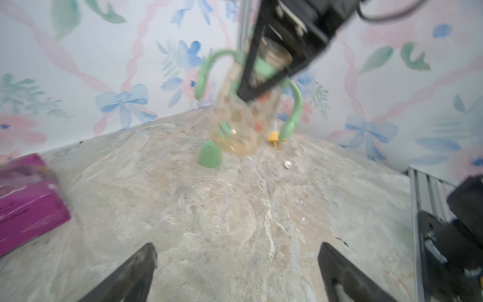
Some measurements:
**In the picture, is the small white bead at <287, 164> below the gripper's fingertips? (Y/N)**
N

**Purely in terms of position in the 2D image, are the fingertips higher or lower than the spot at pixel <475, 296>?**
higher

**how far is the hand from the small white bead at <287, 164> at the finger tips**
40.2 cm

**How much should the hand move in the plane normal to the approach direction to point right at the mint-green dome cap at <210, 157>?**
6.9 cm left / 11.0 cm down

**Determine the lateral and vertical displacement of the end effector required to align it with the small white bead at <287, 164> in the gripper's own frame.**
13.9 cm right / 15.0 cm down

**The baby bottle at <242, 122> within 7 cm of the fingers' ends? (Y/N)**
N

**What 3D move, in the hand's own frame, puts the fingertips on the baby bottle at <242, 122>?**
0.5 cm right / 3.1 cm up / 12.2 cm forward

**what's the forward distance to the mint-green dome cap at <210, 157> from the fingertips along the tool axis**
30.8 cm

